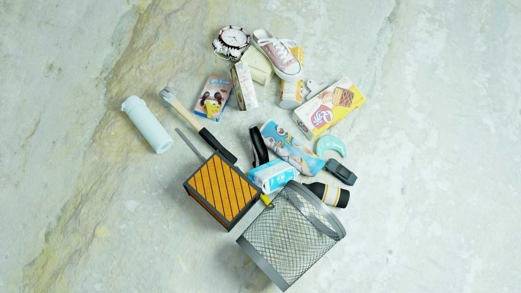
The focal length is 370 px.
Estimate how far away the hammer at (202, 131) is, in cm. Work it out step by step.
Opposite edges: (164, 88), (233, 164)
Real size parallel to the image plane ≈ 32.6 cm
Size in pixels = √((233 − 164)² + (164 − 88)²) = 103 px
Depth = focal length × real size ÷ size in pixels = 370 × 32.6 ÷ 103 = 117.1 cm
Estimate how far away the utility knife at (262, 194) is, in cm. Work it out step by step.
Opposite edges: (238, 165), (269, 203)
Real size parallel to the image plane ≈ 15.3 cm
Size in pixels = √((269 − 238)² + (203 − 165)²) = 49 px
Depth = focal length × real size ÷ size in pixels = 370 × 15.3 ÷ 49 = 115.5 cm
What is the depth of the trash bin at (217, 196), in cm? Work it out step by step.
Opposite edges: (199, 166), (247, 211)
Real size parallel to the image plane ≈ 19.3 cm
Size in pixels = √((247 − 199)² + (211 − 166)²) = 66 px
Depth = focal length × real size ÷ size in pixels = 370 × 19.3 ÷ 66 = 108.2 cm
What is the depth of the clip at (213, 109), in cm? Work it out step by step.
Opposite edges: (208, 100), (208, 118)
Real size parallel to the image plane ≈ 5.8 cm
Size in pixels = 118 − 100 = 18 px
Depth = focal length × real size ÷ size in pixels = 370 × 5.8 ÷ 18 = 119.2 cm
